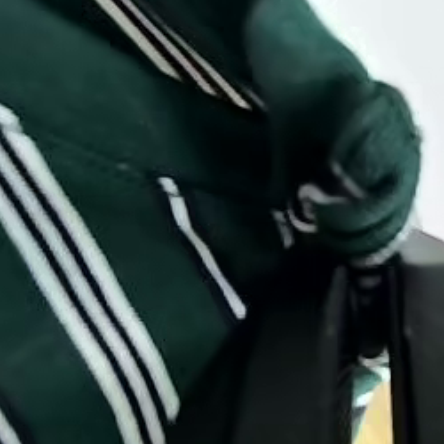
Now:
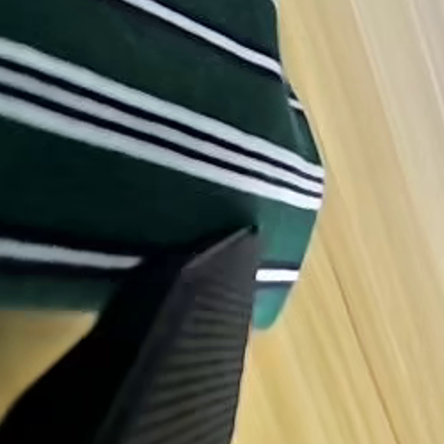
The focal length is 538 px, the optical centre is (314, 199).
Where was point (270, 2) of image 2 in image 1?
moved
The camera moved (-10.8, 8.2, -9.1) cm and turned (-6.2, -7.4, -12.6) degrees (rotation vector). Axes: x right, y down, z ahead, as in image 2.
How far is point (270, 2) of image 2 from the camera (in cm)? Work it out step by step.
In image 1: it moved, so can't triangulate
Estimated depth ≈ 14.5 cm
